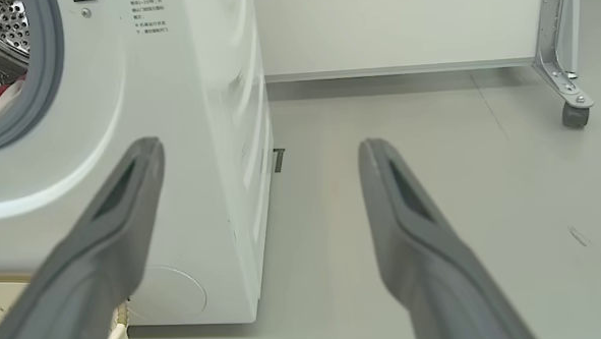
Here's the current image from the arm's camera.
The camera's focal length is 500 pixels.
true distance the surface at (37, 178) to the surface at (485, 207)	64.2 cm
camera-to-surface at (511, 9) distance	97.1 cm
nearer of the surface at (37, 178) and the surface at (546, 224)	The surface at (37, 178)
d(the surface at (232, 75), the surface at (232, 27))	7.2 cm
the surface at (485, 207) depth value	80.5 cm
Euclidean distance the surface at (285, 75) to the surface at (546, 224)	55.8 cm
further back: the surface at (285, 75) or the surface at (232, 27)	The surface at (285, 75)
